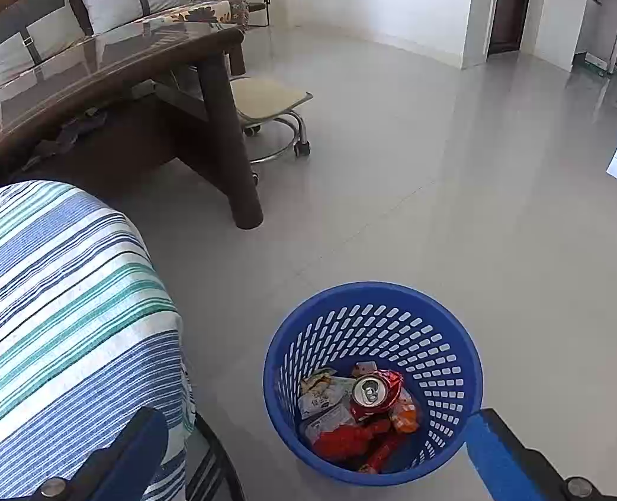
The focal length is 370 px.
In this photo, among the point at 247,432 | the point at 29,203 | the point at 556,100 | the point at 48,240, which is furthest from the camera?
the point at 556,100

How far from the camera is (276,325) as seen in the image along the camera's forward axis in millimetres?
715

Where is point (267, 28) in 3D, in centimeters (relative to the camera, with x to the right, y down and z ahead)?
(-33.4, -182.4, 254.5)

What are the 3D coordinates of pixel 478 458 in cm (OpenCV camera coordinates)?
(5.1, 6.0, 8.6)

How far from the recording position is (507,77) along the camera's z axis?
180.7cm

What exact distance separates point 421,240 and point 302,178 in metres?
0.388

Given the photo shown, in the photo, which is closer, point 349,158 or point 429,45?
point 349,158

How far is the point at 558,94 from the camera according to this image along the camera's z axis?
175.3cm

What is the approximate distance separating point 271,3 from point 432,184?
2426 mm

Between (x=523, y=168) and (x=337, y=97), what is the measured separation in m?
0.792

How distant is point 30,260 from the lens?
9.16 inches

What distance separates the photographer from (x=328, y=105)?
1.389 m

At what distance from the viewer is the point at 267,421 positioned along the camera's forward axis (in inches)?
22.82

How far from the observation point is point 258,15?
257.7 cm

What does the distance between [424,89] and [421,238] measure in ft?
3.432

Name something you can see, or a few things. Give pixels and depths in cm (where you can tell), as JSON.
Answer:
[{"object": "crushed red can", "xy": [374, 393], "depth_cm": 50.3}, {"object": "blue perforated basket", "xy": [447, 343], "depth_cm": 43.6}, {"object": "blue-green striped cloth", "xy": [3, 343]}, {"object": "long dark table", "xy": [97, 89], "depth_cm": 46.2}, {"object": "wheeled stool", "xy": [269, 100], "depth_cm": 93.9}]

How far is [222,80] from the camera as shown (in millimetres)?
643

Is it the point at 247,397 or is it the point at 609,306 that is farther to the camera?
the point at 609,306
